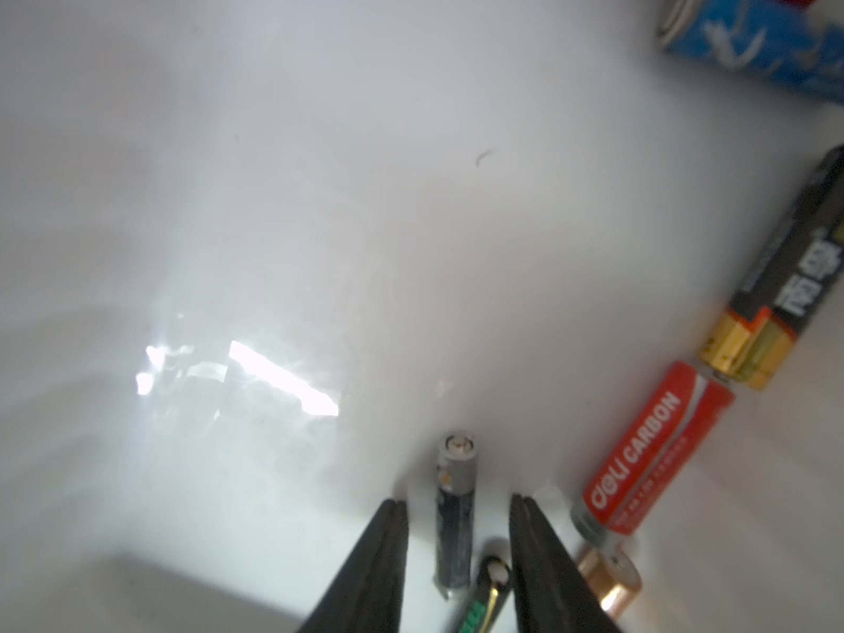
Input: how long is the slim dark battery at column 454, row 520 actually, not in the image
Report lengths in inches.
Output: 1.8 inches
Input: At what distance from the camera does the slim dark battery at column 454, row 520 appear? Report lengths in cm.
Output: 9.0 centimetres
